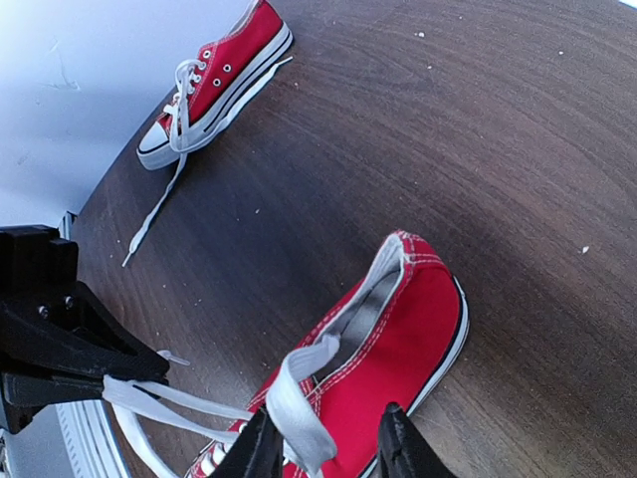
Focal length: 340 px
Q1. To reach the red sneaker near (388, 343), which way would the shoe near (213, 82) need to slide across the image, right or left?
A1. right

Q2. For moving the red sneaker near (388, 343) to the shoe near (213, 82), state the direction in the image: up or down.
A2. up

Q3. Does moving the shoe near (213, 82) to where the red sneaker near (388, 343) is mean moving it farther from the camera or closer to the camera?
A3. closer

